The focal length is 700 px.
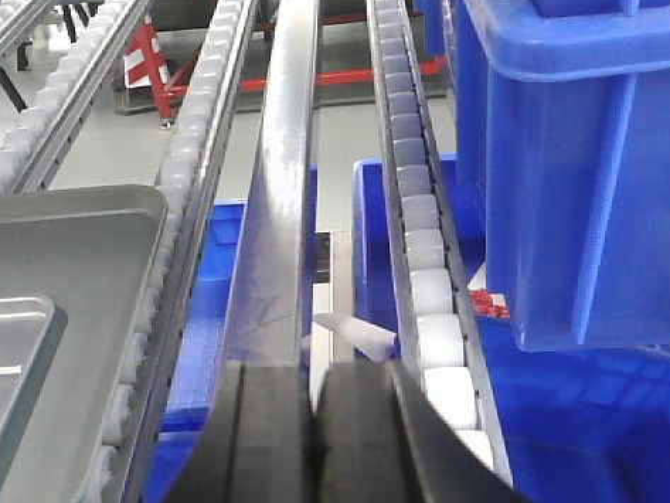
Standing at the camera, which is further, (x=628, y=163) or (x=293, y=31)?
(x=293, y=31)

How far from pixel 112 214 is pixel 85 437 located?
7.06 inches

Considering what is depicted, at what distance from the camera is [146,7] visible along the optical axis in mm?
889

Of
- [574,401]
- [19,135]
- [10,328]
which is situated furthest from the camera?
[574,401]

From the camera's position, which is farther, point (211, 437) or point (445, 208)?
point (445, 208)

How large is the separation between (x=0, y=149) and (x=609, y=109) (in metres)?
0.51

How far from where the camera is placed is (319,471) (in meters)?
0.09

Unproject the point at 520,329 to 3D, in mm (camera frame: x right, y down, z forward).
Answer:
(90, 38, 347)

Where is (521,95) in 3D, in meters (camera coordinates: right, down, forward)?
(0.074, -0.062, 0.280)

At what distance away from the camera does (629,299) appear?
1.079 ft

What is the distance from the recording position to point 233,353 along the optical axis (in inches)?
13.97

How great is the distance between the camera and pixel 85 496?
30.0 centimetres

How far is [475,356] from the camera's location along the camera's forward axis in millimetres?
364

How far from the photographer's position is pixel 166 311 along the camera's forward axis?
40.2cm

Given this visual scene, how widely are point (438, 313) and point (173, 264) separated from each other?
6.60 inches

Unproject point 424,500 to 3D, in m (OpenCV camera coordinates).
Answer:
(0.010, 0.027, 0.078)

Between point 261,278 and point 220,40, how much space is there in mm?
434

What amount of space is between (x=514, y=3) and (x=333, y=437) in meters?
0.21

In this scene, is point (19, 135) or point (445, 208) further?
point (19, 135)

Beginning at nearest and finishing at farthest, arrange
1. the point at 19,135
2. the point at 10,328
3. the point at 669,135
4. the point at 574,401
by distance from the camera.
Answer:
the point at 669,135
the point at 10,328
the point at 19,135
the point at 574,401

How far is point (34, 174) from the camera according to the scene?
1.916ft

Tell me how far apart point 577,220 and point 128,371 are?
0.23 m

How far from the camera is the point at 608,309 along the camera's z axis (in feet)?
1.09
